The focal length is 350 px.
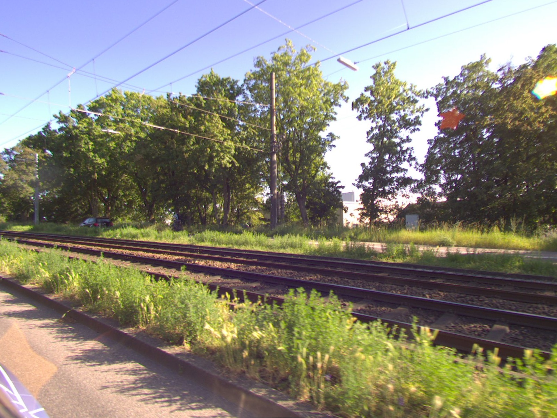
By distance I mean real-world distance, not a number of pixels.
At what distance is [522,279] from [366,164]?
21.1 m

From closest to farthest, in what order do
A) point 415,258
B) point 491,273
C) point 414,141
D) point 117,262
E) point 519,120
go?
1. point 491,273
2. point 415,258
3. point 117,262
4. point 519,120
5. point 414,141

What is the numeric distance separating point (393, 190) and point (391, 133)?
448 centimetres

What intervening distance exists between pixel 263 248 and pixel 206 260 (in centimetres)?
319

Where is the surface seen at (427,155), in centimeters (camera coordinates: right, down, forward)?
(1167, -404, 2700)

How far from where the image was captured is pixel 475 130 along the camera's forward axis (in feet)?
79.2

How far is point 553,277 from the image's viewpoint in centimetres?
731

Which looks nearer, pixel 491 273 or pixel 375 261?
pixel 491 273

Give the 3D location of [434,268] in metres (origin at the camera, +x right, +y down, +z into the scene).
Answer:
(4.02, 1.48, 8.85)

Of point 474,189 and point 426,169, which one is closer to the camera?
point 474,189

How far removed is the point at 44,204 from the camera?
65.6 metres

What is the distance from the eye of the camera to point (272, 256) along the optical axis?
38.3 ft

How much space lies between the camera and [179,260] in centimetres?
1094

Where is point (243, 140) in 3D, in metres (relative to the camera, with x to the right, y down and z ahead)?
(-2.55, -4.85, 25.28)

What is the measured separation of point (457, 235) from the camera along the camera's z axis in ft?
51.8

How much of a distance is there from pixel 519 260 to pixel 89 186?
146ft

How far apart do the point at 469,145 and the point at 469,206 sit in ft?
16.6

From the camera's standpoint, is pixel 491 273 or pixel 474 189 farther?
pixel 474 189

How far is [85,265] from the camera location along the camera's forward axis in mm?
10371

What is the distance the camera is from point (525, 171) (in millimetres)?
20174

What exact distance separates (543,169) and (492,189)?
2.83m

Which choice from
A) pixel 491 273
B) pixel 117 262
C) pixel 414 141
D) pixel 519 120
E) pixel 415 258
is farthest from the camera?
pixel 414 141

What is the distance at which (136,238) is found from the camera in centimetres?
2018
